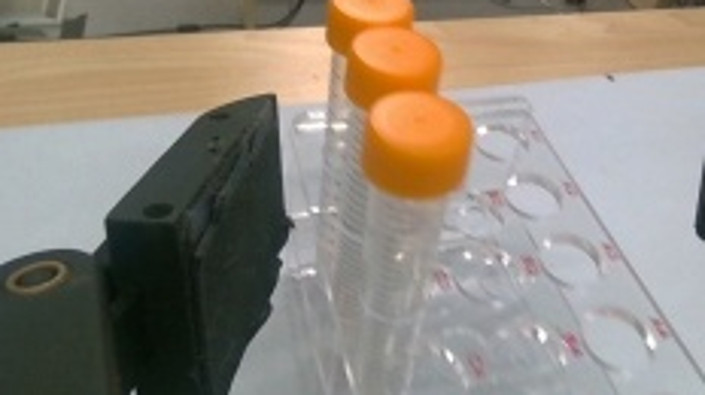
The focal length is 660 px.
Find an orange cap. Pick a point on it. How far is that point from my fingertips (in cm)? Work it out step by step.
Where the fingertips would meet: pixel (483, 142), depth ≈ 11.2 cm
Orange cap: pixel (417, 138), depth ≈ 12.1 cm
Forward = object depth − fingertip depth = 12.1 − 11.2 = 0.9 cm
Right of the fingertips ≈ -1.1 cm
Down from the fingertips ≈ -0.1 cm
Total distance = √(forward² + right² + down²) = √(0.9² + (-1.1)² + (-0.1)²) = 1.4 cm
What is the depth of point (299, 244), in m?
0.25
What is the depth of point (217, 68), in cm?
36.6
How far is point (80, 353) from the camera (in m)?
0.05
